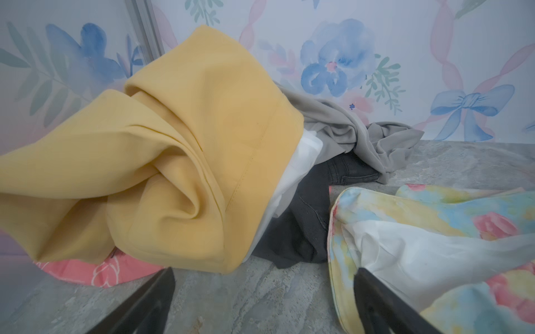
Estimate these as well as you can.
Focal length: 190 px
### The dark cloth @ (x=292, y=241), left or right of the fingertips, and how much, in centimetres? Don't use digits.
Four centimetres to the right.

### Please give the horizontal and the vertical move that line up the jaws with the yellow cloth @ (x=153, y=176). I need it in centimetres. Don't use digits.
Nine centimetres to the left, two centimetres up.

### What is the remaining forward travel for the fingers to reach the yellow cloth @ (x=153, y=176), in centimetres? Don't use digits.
Seven centimetres.

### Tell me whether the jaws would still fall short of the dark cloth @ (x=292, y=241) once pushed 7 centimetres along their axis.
Yes.

